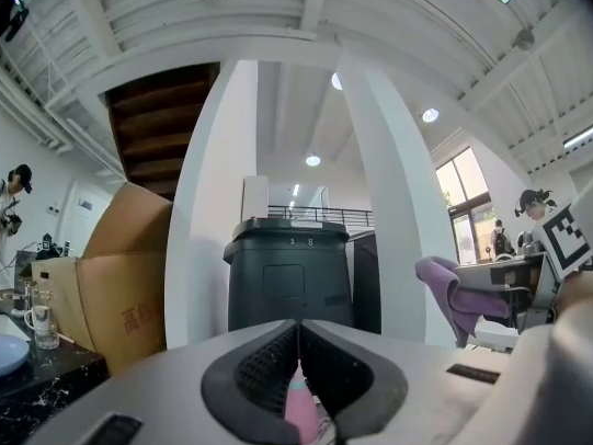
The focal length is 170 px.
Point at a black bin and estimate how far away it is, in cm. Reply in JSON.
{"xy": [288, 266], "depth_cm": 61.6}
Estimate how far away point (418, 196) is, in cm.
48.6
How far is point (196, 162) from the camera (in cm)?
61.1
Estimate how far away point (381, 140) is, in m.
0.60
